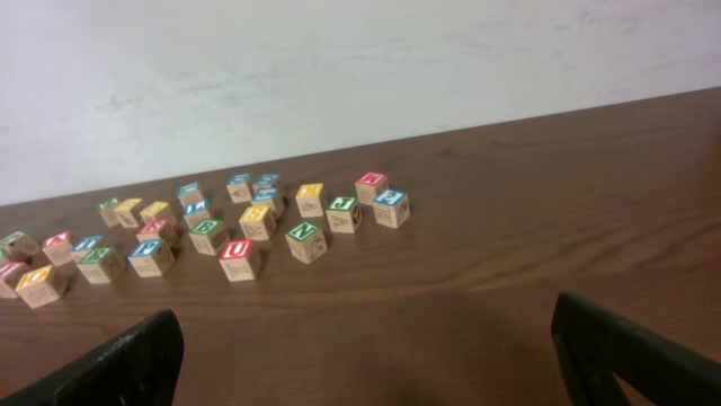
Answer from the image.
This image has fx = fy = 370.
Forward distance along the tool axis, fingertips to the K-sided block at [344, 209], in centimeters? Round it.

That'd be 29 centimeters.

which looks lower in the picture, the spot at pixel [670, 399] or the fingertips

The spot at pixel [670, 399] is lower in the picture.

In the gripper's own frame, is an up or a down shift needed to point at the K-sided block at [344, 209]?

Move the gripper down.

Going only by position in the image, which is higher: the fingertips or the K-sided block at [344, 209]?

In the image, the K-sided block at [344, 209] appears higher than the fingertips.

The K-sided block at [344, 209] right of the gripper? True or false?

False.

